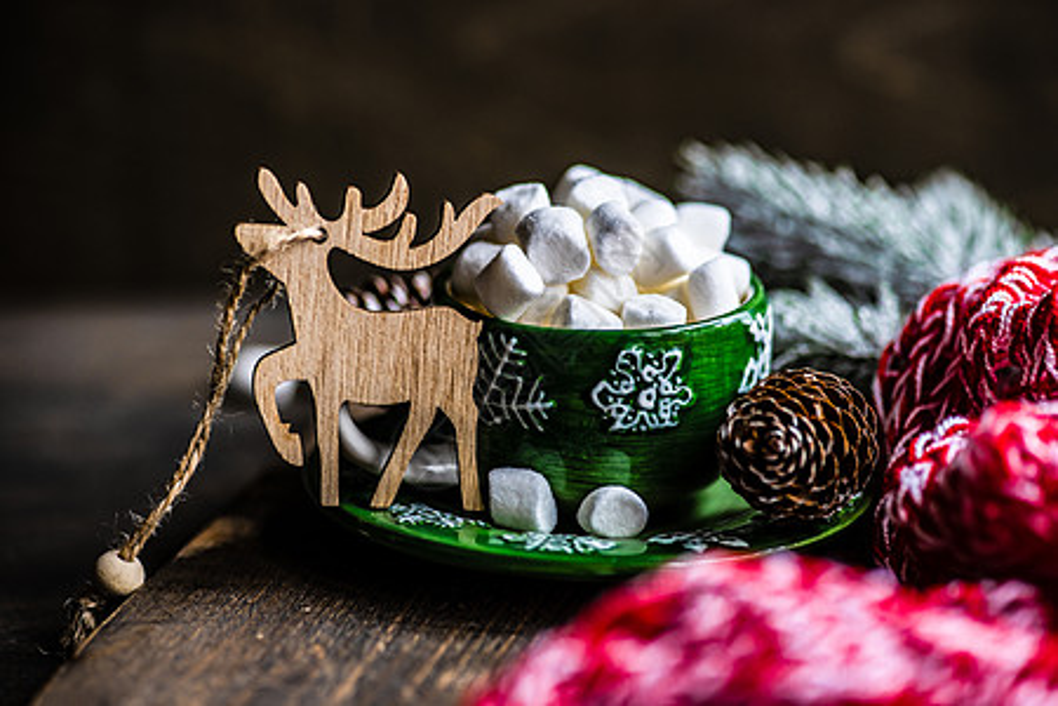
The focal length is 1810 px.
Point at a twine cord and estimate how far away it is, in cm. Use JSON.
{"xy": [193, 457], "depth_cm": 47.3}
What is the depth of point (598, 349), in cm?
47.4
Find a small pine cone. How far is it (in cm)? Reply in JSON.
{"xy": [800, 443], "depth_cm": 46.1}
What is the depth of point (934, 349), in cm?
48.7
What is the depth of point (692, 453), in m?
0.490
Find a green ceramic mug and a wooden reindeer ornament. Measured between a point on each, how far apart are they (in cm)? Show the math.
Green ceramic mug: at (617, 401), depth ≈ 47.9 cm
Wooden reindeer ornament: at (365, 335), depth ≈ 48.0 cm
Offset in the image plane ≈ 6.9 cm
Depth offset = 48.0 - 47.9 = 0.1 cm
Total distance = √(offset in the image plane² + depth offset²) = √(6.9² + 0.1²) = 6.9 cm
